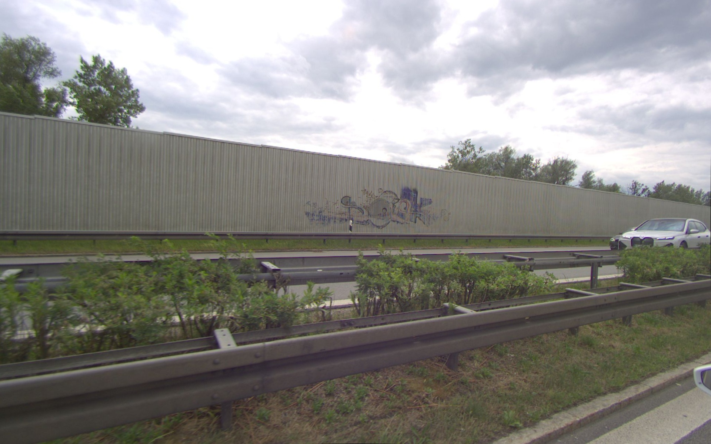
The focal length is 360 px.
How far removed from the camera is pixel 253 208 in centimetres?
1674

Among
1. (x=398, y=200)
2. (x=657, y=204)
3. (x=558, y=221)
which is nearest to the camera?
(x=398, y=200)

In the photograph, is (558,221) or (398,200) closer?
(398,200)

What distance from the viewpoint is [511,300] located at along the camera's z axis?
3.99 m

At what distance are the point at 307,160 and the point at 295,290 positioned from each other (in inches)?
607

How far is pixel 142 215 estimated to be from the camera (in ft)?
47.8

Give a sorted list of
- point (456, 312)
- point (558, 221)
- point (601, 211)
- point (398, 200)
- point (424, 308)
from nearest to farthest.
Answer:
point (456, 312) → point (424, 308) → point (398, 200) → point (558, 221) → point (601, 211)

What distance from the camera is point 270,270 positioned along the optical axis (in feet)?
11.7

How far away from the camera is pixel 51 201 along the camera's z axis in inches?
516

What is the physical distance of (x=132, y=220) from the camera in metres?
14.3

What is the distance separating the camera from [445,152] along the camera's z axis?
73.3 meters

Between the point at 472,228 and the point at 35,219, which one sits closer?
the point at 35,219

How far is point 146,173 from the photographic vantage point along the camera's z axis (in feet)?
47.7

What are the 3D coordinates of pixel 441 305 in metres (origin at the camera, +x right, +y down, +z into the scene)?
(0.77, 0.72, 3.37)

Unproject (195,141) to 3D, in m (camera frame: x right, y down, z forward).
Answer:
(-6.85, -3.38, 15.39)

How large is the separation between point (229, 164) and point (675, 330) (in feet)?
50.9

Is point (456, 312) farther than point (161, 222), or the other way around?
point (161, 222)

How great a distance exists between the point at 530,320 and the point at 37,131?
16.4 meters

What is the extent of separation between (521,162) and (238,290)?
239ft

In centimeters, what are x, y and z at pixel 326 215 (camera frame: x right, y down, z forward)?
(-164, -47, 1863)

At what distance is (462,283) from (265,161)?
1433 centimetres

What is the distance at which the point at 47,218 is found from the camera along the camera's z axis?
13058 millimetres

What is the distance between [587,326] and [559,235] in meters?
24.4
